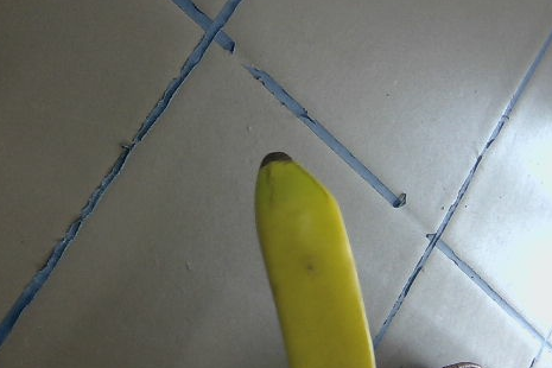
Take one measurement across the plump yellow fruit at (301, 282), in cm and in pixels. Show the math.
Actual size ≈ 2.9 cm
Edges: (272, 289), (356, 270)
Apparent size = √((356 - 272)² + (289 - 270)²) = 86 px
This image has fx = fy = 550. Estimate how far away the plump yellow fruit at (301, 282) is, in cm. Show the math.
Distance from the camera = focal length × actual size / apparent size = 550 × 2.9 / 86 = 18.5 cm
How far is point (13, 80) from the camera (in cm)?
35.3
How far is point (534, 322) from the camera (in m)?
0.830
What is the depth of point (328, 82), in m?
0.502
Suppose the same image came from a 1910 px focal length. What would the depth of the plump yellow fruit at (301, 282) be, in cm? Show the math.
Distance from the camera = focal length × actual size / apparent size = 1910 × 2.9 / 86 = 64.4 cm
